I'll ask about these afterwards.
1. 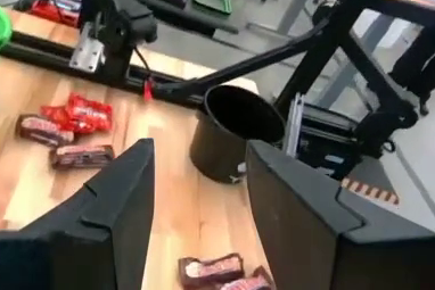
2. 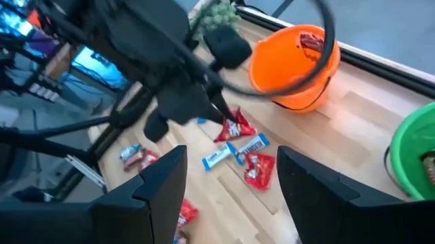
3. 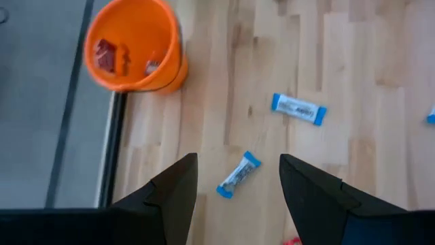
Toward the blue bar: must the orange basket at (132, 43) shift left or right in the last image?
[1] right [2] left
[1] right
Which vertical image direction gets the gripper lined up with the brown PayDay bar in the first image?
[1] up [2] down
[2] down
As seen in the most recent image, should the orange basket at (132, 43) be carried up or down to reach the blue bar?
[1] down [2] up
[1] down
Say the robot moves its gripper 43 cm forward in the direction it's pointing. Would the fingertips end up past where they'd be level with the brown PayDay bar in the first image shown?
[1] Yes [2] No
[1] Yes
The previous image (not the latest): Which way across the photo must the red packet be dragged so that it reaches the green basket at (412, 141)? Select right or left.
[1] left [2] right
[2] right
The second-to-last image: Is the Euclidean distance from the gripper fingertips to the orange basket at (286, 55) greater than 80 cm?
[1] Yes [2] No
[2] No
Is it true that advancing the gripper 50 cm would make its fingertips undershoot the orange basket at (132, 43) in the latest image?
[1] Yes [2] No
[2] No
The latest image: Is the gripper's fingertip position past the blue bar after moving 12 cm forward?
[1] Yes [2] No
[2] No
